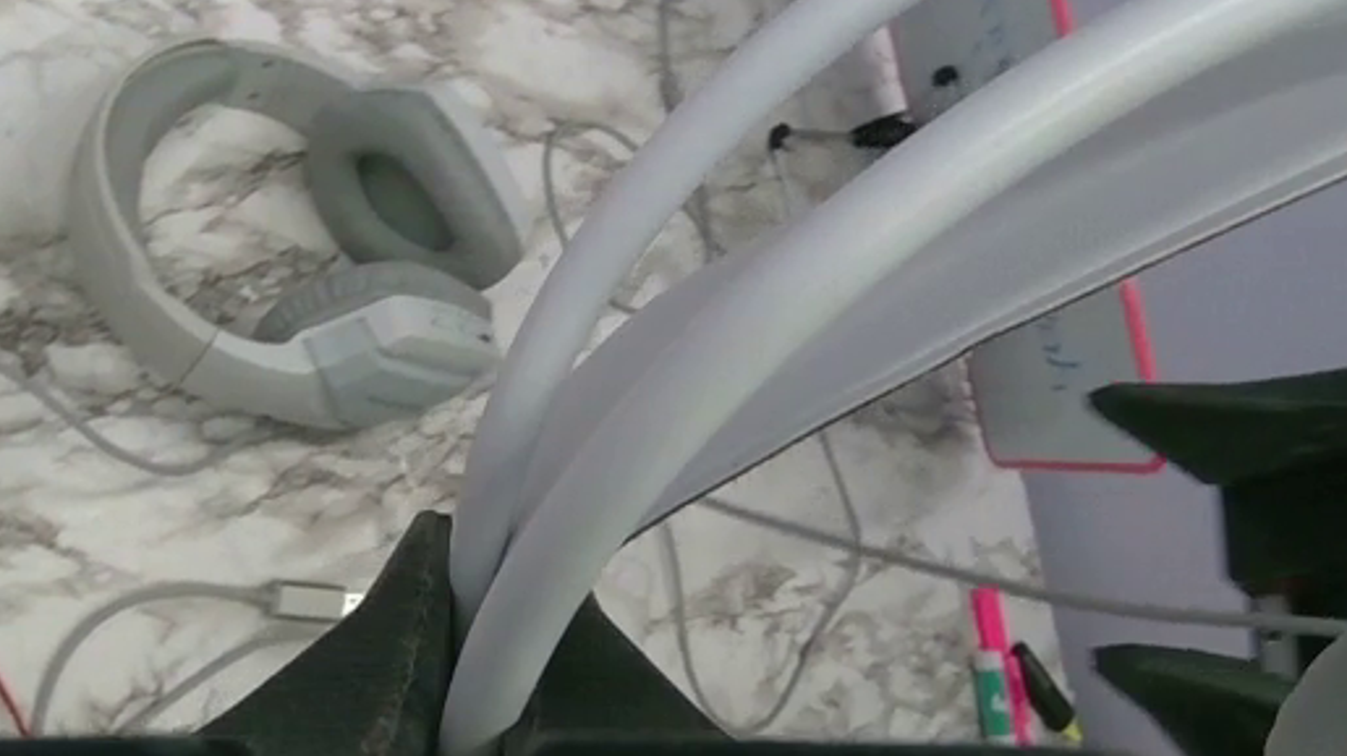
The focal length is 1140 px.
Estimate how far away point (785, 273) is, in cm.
7.8
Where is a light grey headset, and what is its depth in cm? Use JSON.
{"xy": [372, 341], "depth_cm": 47.9}
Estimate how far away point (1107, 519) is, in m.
0.902
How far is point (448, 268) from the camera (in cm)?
55.2
